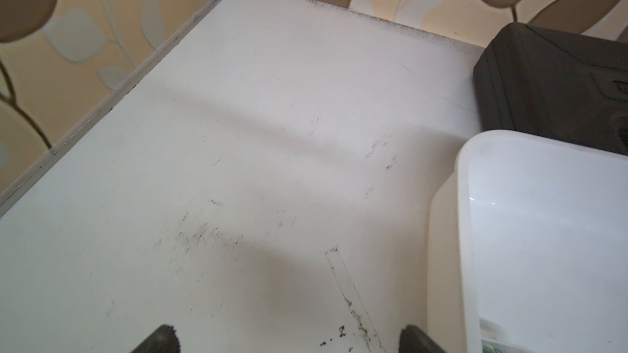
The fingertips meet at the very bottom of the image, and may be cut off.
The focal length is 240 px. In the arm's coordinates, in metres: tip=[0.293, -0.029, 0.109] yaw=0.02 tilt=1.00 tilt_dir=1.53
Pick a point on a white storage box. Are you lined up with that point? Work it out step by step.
White storage box: at (533, 235)
Spot straight below the gripper: (277, 345)
Gap right in the image ≈ 0.236 m
Gap up in the image ≈ 0.084 m
Image right, in the arm's axes = (cos(yaw), sin(yaw)) = (cos(0.02), sin(0.02)) = (1.000, 0.020)
Image up, in the arm's axes = (-sin(yaw), cos(yaw)) = (-0.020, 1.000)
Move = gap right · image right + gap up · image up = 0.236 · (1.000, 0.020) + 0.084 · (-0.020, 1.000) = (0.234, 0.089) m
Goal = tip + move = (0.293, -0.029) + (0.234, 0.089) = (0.527, 0.060) m
Distance to move = √(0.234² + 0.089²) = 0.250 m
Lined up (within 0.02 m)? 0.250 ≥ 0.02, so no
